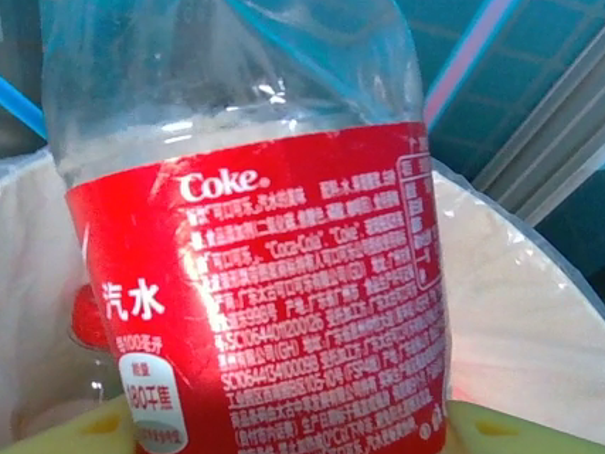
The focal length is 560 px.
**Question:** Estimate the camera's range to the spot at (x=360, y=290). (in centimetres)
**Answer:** 6.4 cm from the camera.

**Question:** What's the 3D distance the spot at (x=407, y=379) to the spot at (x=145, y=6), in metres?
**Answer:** It's about 0.058 m.

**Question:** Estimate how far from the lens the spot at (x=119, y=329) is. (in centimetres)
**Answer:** Maybe 6.6 cm.

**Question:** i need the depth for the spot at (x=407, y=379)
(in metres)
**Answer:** It's about 0.069 m away.

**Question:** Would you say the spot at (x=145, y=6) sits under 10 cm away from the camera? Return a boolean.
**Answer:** true

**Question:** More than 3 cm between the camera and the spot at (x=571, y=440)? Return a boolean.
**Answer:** true

